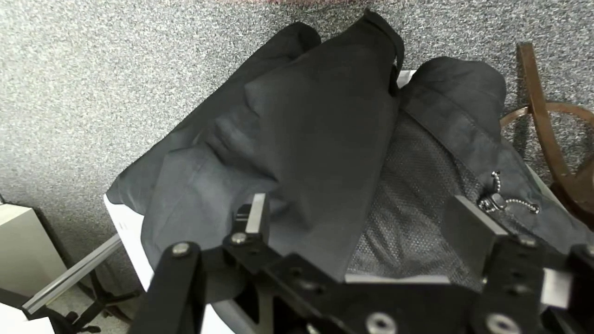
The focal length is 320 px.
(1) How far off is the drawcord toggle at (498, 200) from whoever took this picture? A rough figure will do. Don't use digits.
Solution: twenty-five centimetres
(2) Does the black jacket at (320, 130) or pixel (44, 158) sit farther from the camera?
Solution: pixel (44, 158)
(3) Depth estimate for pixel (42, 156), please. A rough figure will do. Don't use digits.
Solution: one hundred seventy-six centimetres
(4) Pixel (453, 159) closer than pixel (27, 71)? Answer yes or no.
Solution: yes
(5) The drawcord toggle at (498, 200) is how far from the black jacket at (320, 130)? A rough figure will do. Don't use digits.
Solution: sixteen centimetres
